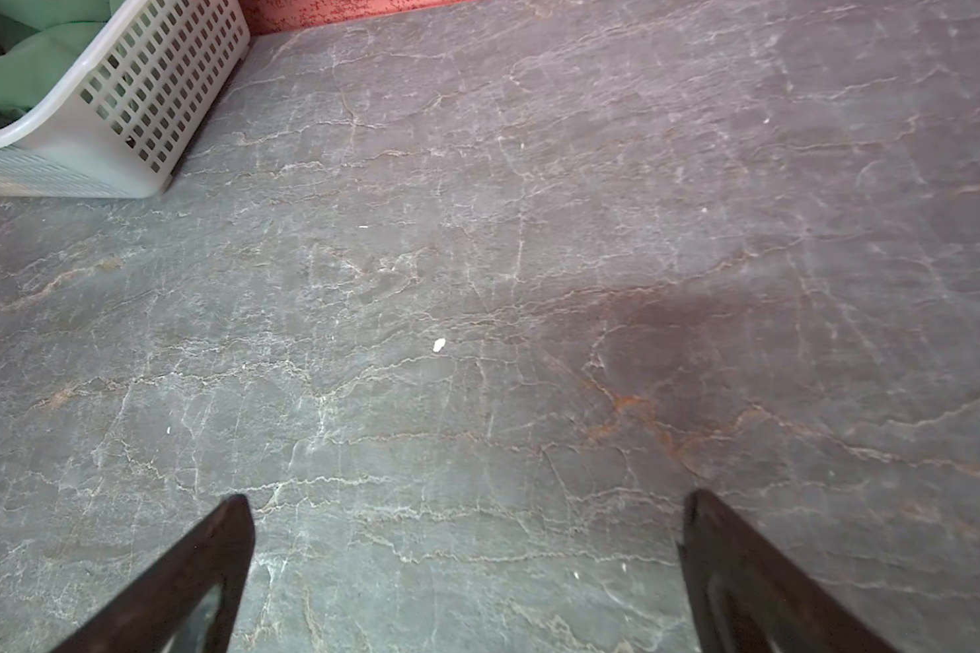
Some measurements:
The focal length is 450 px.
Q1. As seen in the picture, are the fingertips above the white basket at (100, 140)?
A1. no

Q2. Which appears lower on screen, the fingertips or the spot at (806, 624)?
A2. the spot at (806, 624)

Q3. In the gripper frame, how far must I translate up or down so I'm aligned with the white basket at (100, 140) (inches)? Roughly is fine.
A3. 1 up

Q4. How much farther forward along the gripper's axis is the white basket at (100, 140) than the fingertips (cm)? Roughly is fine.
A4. 24

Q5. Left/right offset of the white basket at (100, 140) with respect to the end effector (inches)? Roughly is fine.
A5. 10 left

